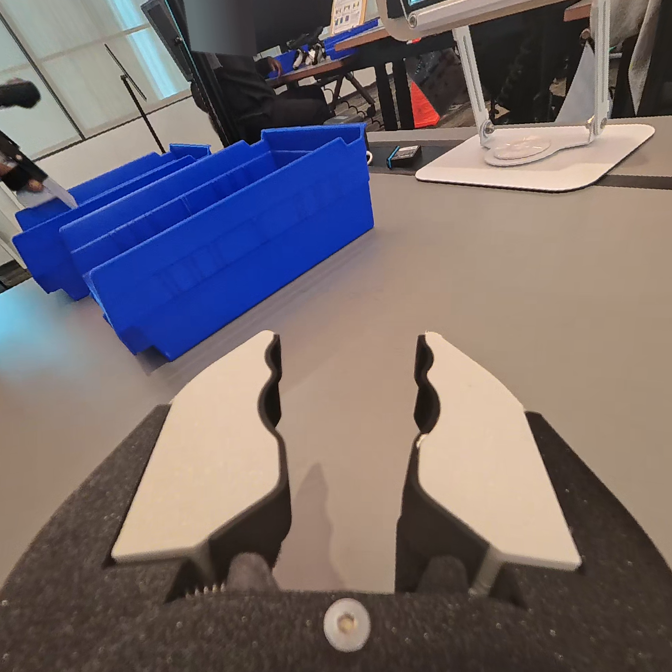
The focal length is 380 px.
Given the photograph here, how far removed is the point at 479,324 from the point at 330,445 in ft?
0.44

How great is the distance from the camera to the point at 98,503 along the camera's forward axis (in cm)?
6.7

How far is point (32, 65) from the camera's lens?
13.306 feet

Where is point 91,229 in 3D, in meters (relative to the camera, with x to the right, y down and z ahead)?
(-0.277, -0.118, 0.454)

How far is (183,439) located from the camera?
0.267ft

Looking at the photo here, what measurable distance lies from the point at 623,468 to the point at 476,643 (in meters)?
0.17

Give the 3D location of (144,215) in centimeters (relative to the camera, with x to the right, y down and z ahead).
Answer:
(-22.6, -13.9, 47.1)

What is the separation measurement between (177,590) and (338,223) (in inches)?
15.08

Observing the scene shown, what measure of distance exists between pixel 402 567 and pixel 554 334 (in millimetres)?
170

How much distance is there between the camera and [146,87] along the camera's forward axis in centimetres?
462.4

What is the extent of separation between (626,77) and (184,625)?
1469 mm

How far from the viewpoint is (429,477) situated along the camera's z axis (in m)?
0.07

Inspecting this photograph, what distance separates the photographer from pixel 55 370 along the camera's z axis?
0.41 meters

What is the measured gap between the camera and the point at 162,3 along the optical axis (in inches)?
69.12

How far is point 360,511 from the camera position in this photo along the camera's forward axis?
0.18m

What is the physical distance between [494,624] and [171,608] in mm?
43

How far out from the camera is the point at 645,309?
0.23 m

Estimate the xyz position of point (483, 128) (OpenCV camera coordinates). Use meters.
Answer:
(0.195, -0.269, 0.510)
